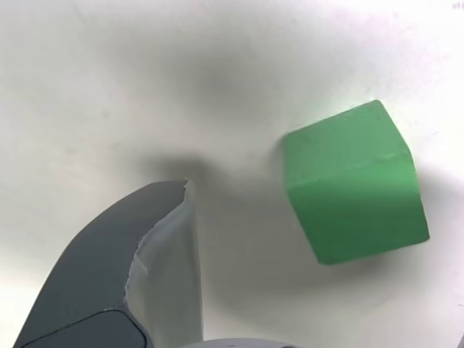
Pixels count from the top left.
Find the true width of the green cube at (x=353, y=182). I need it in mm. 38 mm
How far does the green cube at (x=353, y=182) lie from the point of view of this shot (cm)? 12.6 cm
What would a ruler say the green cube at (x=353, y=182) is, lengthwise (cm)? 5.4 cm
